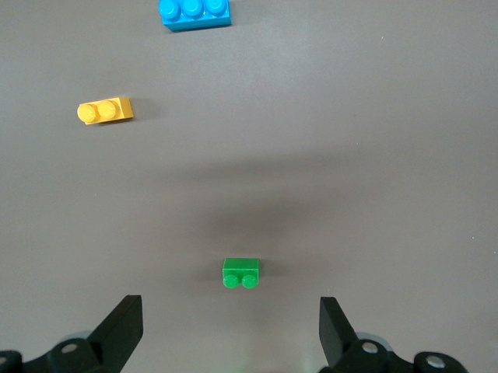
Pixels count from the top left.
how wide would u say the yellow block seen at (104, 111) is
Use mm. 33 mm
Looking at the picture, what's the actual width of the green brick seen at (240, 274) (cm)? 6.3 cm
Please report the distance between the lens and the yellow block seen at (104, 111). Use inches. 17.7 in
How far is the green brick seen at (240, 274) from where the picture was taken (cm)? 51.5 cm
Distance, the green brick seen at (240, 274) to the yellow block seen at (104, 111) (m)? 0.338 m
